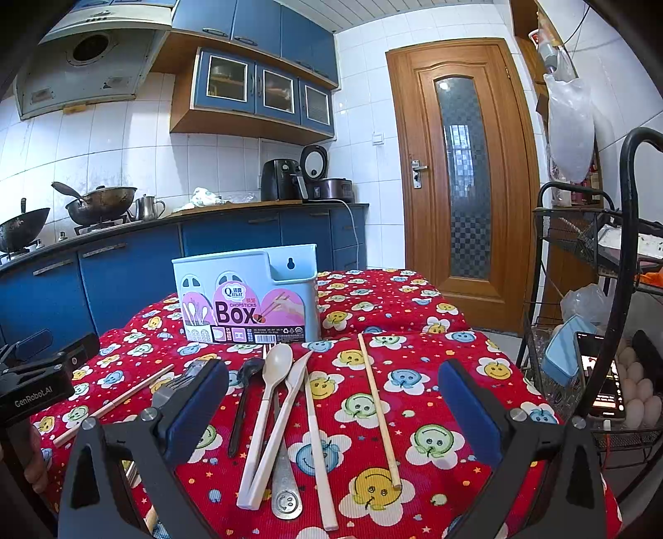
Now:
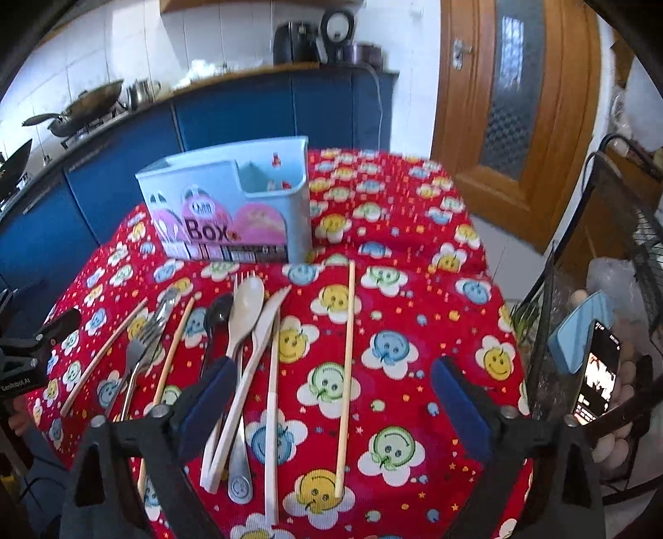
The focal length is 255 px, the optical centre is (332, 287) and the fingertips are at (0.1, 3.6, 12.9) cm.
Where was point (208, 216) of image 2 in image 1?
[238, 299]
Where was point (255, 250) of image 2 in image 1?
[277, 332]
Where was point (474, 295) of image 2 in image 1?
[462, 338]
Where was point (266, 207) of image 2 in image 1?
[289, 292]
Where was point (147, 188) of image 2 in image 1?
[181, 273]
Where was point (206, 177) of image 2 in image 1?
[241, 265]
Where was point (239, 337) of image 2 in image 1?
[273, 383]
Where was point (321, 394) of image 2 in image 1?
[356, 414]
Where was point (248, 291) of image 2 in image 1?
[278, 352]
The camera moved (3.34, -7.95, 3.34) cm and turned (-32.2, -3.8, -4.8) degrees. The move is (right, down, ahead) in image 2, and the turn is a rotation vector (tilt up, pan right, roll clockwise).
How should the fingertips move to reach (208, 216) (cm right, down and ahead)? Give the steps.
Same point in image 1: (238, 299)
Lens distortion: too large to triangulate
Depth: about 21.6 cm
Right of the camera: about -11.9 cm
Down from the camera: about -6.8 cm
From the fingertips = (right, down, depth) - fingertips = (-11.9, -6.8, 21.6) - (0.1, 3.6, 12.9) = (-12.0, -10.4, 8.7) cm
Between the fingers? no
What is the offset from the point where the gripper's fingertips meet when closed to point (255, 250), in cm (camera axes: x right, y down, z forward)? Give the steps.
Same point in image 1: (277, 332)
Lens distortion: small
With the camera's turn undone = (277, 332) rotated by (32.2, 3.8, 4.8) degrees = (294, 179)
Shift in y = 179 - 250 = -71 px
Pixels from centre = 179 - 287 = -108 px
Depth = (focal length * move down - pixels from centre * move ahead) / shift = (255 * (-7.95) - (-108) * 3.34) / (-71) = (-2027.25 - (-360.72)) / (-71) = -1666.53 / (-71) = 23.5 cm
Right of the camera: about -7.3 cm
Down from the camera: about -3.6 cm
From the fingertips = (right, down, depth) - fingertips = (-7.3, -3.6, 23.5) - (0.1, 3.6, 12.9) = (-7.4, -7.2, 10.6) cm
Between the fingers? no
